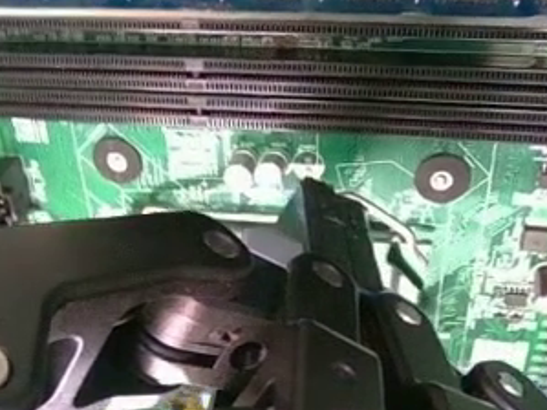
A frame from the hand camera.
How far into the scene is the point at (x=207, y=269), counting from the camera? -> 10.5 cm
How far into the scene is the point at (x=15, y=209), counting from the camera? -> 17.8 cm
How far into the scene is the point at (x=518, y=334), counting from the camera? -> 18.1 cm
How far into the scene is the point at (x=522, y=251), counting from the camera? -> 16.9 cm
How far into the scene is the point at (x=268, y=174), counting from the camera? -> 16.3 cm
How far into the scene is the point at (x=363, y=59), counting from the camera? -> 15.1 cm
